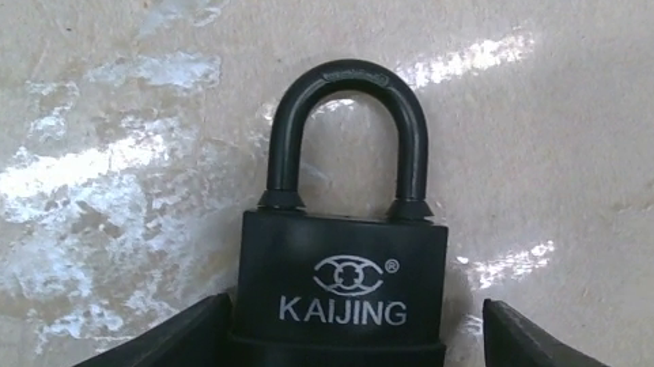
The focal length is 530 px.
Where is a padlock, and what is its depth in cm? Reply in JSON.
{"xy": [337, 309], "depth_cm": 13.0}
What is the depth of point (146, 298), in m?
0.149
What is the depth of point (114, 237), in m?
0.146
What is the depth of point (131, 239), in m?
0.146
